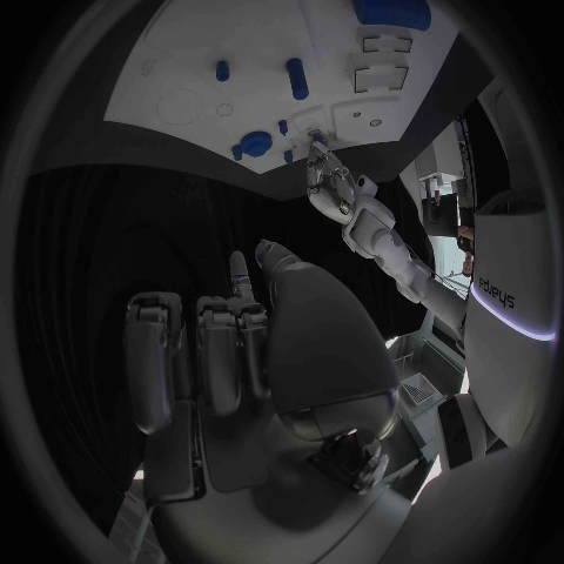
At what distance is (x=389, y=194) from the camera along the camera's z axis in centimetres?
117.7

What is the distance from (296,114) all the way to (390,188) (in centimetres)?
149.1

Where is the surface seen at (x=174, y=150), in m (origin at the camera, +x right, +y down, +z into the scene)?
(-0.191, -0.191, 0.212)

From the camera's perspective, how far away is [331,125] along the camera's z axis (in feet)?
0.749

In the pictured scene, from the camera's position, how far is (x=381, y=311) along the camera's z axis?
1222 millimetres

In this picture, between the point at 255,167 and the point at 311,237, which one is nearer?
the point at 255,167

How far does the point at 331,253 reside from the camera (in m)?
1.080

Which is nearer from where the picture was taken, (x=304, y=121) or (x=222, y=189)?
(x=304, y=121)

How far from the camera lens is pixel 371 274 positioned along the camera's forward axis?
3.696ft

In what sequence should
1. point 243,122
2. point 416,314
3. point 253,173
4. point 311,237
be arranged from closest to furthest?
1. point 243,122
2. point 253,173
3. point 311,237
4. point 416,314

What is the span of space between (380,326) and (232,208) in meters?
1.399

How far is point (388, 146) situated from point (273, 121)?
0.309 meters

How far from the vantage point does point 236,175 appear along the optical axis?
41.7 centimetres

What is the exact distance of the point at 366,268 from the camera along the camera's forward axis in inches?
43.08

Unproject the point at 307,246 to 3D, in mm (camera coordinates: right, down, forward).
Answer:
(197, -194, 1063)

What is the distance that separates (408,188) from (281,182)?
4.901 ft

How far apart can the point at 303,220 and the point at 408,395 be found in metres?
2.875

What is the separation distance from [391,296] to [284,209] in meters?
1.118

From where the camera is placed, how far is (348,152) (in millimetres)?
344

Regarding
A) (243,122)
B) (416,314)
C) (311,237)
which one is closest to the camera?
(243,122)

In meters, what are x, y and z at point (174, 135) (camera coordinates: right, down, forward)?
(-0.164, -0.184, 0.174)

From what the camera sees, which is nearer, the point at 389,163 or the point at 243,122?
the point at 243,122

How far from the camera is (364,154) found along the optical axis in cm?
35.1
